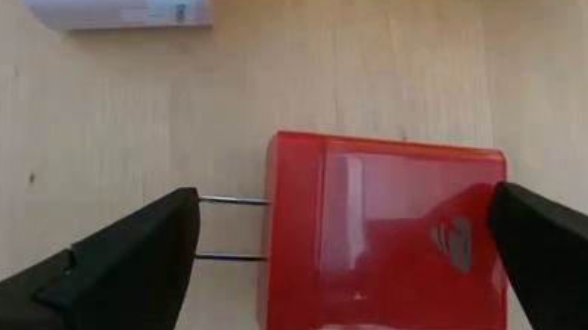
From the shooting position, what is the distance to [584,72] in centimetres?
13.7

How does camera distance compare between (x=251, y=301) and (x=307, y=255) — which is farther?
(x=251, y=301)

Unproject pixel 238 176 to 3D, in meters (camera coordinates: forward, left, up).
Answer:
(0.128, 0.015, -0.003)

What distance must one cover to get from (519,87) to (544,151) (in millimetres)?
19

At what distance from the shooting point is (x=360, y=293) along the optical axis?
10.2 centimetres

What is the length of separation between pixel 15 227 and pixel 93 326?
70 millimetres

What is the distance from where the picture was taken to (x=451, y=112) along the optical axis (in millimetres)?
133

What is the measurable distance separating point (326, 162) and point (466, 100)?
0.182 feet

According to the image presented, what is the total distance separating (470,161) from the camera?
10.7 centimetres

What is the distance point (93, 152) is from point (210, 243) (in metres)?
0.038

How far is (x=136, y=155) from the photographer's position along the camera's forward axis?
12.6 centimetres

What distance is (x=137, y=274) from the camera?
79mm

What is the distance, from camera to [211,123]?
12.8cm

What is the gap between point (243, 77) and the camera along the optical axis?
0.129 m

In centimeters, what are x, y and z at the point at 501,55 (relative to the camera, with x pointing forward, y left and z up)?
(13.5, -6.1, 3.2)

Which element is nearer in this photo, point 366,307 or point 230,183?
point 366,307

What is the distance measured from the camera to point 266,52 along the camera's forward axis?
130 mm

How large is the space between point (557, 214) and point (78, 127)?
0.113m

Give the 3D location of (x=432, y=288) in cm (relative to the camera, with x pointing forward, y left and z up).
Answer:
(10.4, -3.0, -2.6)

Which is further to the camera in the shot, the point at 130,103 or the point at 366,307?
the point at 130,103

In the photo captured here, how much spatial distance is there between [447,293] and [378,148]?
35 millimetres
